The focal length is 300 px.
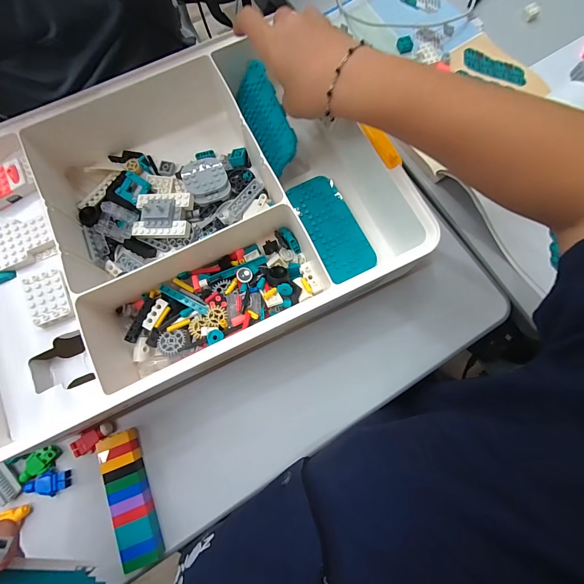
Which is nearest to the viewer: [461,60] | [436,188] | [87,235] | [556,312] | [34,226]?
[556,312]

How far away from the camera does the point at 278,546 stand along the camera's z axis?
18.3cm

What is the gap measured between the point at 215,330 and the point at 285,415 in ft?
0.384

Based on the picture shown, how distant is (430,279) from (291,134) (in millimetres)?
216

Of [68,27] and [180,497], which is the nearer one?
[180,497]

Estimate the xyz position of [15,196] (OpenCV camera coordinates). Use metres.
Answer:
(-0.284, -0.098, 0.312)

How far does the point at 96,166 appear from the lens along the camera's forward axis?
364 millimetres

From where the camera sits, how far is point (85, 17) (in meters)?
0.425

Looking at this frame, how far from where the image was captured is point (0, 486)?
29.6 cm

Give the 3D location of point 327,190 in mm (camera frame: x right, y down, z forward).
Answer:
(41, -117, 351)

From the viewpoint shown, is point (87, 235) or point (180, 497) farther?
point (87, 235)

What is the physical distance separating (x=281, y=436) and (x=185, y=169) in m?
0.308

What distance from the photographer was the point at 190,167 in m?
0.348

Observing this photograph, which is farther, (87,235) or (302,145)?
(302,145)

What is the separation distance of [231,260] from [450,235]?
0.825 ft

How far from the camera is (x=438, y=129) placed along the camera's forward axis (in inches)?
8.73

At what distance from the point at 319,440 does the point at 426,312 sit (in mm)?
176

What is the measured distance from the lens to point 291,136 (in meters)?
0.312

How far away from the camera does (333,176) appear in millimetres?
359

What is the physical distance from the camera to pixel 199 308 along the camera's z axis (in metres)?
0.305

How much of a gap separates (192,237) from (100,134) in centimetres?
31.1

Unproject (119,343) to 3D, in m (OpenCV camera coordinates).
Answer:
(-0.167, 0.050, 0.295)

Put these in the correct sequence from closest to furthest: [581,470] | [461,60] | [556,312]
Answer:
[581,470] → [556,312] → [461,60]
